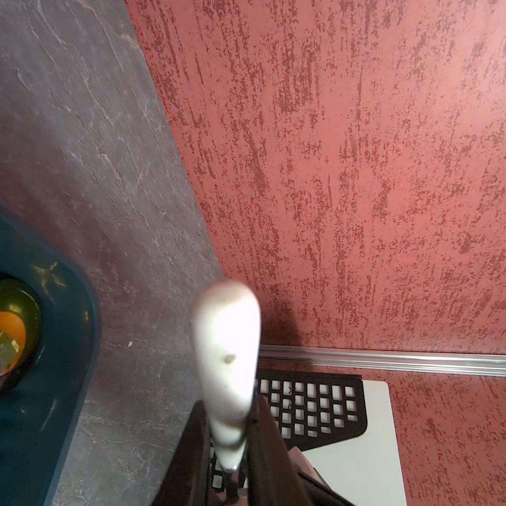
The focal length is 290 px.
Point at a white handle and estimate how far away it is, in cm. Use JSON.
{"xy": [229, 349], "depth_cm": 6.7}
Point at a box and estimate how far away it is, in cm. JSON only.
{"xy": [74, 305], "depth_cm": 19.0}
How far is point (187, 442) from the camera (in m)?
0.073
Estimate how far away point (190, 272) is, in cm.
49.0
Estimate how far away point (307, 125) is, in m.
0.414
